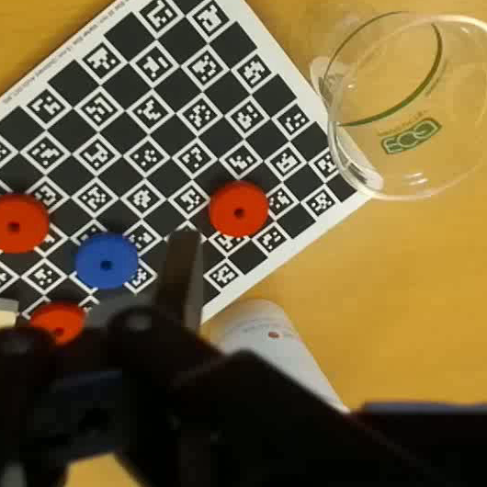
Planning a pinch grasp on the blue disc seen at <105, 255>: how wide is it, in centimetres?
approximately 3.7 centimetres
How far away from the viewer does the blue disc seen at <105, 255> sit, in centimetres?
approximately 40.8 centimetres
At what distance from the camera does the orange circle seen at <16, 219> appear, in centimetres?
approximately 38.2 centimetres
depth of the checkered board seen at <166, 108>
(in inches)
approximately 15.1 inches
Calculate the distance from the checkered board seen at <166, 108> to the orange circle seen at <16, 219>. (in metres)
approximately 0.106 metres
